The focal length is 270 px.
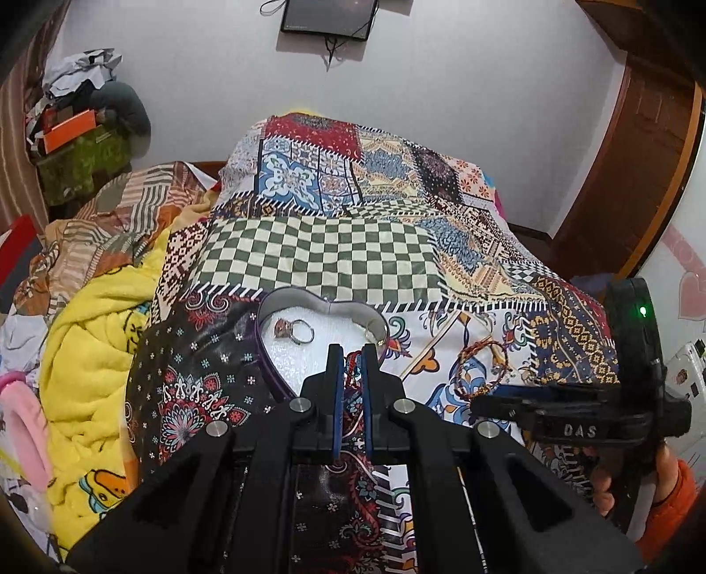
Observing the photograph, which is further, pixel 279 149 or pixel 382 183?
pixel 382 183

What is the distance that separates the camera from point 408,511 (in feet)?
0.41

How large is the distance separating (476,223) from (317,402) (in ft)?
2.16

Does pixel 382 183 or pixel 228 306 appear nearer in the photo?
pixel 228 306

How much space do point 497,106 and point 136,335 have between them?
1.83m

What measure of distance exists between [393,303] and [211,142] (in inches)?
56.45

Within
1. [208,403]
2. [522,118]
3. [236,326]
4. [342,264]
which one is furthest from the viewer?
[522,118]

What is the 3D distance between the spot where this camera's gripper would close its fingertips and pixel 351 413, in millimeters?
66

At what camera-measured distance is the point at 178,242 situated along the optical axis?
289 mm

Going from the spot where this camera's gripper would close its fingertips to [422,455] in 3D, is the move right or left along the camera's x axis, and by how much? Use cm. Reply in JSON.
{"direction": "right", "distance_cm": 1.8}

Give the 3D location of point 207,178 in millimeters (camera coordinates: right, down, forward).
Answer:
(-460, -331, 713)

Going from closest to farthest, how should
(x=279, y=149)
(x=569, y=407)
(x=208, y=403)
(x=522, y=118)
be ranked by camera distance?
(x=569, y=407)
(x=208, y=403)
(x=279, y=149)
(x=522, y=118)

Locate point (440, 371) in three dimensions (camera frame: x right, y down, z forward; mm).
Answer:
(76, 76, 222)

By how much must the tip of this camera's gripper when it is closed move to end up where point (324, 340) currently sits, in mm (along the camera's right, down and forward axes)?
(-22, 7, 69)

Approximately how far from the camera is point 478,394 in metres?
0.21

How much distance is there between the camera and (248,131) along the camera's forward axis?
1.774ft

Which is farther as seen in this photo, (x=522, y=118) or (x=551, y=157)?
(x=551, y=157)

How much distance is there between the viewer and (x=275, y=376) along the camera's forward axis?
0.16 m

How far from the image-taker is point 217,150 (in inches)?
47.33

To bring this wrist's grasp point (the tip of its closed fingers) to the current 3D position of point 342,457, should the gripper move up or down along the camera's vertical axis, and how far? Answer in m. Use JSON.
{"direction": "down", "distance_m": 0.076}

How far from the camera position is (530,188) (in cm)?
163.6

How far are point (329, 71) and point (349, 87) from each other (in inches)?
5.24

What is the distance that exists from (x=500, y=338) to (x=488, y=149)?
5.318 feet

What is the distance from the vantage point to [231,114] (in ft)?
3.54

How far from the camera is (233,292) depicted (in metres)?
0.22

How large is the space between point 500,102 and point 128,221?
1851mm

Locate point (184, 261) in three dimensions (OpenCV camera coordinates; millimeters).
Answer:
(-201, -27, 275)
